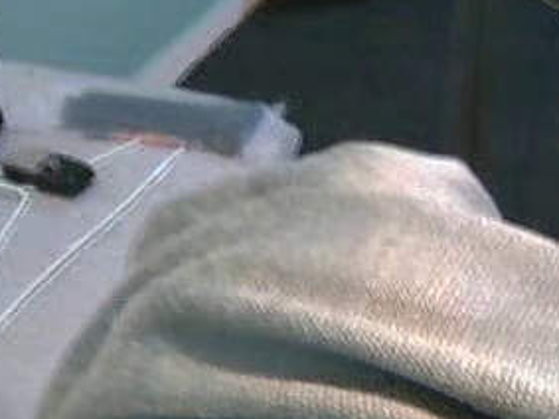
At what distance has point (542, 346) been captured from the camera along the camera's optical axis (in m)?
0.073

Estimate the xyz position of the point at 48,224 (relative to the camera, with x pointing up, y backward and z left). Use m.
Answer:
(-0.016, -0.883, 0.239)

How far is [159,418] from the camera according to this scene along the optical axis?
3.51 inches

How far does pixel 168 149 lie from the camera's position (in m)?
0.993

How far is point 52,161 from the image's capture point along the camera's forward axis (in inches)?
37.02

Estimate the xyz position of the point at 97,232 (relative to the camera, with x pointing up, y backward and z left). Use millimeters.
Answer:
(-24, -873, 187)

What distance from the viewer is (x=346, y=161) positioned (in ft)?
0.350

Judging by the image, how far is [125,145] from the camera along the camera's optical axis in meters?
1.000

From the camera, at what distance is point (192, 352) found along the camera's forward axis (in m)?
0.087

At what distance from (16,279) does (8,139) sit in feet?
0.826

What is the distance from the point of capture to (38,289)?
2.655 ft

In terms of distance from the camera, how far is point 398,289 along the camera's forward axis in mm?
78

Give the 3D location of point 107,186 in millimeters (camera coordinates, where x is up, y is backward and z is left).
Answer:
(25, -935, 189)

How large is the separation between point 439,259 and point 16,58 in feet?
4.552

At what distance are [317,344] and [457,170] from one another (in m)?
0.040
